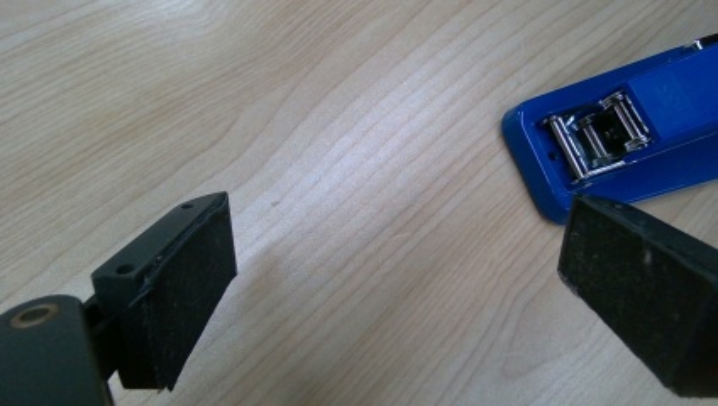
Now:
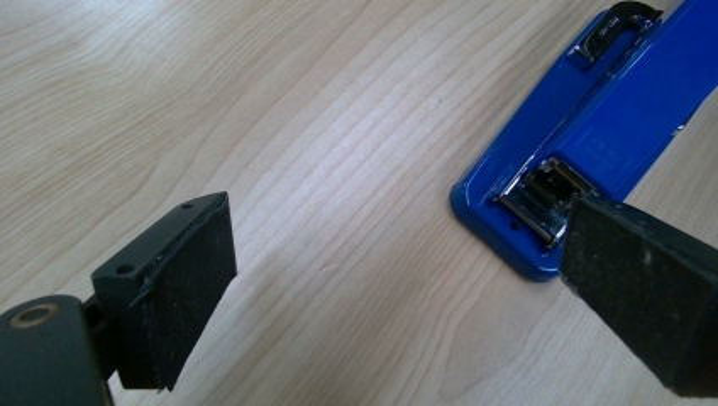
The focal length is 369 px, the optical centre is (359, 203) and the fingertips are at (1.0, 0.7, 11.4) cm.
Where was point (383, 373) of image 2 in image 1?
[446, 345]
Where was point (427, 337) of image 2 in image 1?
[493, 314]
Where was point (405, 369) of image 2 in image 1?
[469, 344]
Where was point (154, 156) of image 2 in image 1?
[236, 109]
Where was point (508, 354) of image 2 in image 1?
[573, 340]
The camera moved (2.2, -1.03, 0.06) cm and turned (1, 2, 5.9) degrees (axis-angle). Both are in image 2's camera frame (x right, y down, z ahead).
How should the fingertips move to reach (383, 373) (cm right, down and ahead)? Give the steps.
Same point in image 1: (446, 345)
Lens distortion: small
Corrected for the turn = (446, 345) rotated by (-1, -2, -5.9) degrees = (447, 342)
Shift in x = 447 - 383 = 64 px
Pixels from centre = 447 - 359 = 88 px
Depth = (focal length * move right - pixels from centre * move ahead) / shift = (369 * 2.2 - 88 * 0.06) / 64 = (811.8 - 5.28) / 64 = 806.52 / 64 = 12.6 cm
Right of the camera = (x - centre x) * depth / focal length = (383 - 359) * 12.6 / 369 = 0.8 cm
Down from the camera = (y - centre y) * depth / focal length = (373 - 203) * 12.6 / 369 = 5.8 cm
Offset = (right, down, depth) - fingertips = (0.8, 5.8, 12.6) - (1.0, 0.7, 11.4) = (-0.2, 5.1, 1.2) cm
Would the fingertips close on that exact spot? no
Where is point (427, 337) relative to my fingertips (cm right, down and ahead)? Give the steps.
Same point in image 1: (493, 314)
Lens distortion: small
Corrected for the turn = (493, 314) rotated by (-1, -2, -5.9) degrees = (490, 306)
Shift in x = 490 - 427 = 63 px
Pixels from centre = 490 - 359 = 131 px
Depth = (focal length * move right - pixels from centre * move ahead) / shift = (369 * 2.2 - 131 * 0.06) / 63 = (811.8 - 7.86) / 63 = 803.94 / 63 = 12.8 cm
Right of the camera = (x - centre x) * depth / focal length = (427 - 359) * 12.8 / 369 = 2.4 cm
Down from the camera = (y - centre y) * depth / focal length = (337 - 203) * 12.8 / 369 = 4.6 cm
Offset = (right, down, depth) - fingertips = (2.4, 4.6, 12.8) - (1.0, 0.7, 11.4) = (1.4, 3.9, 1.4) cm
Would the fingertips close on that exact spot? no
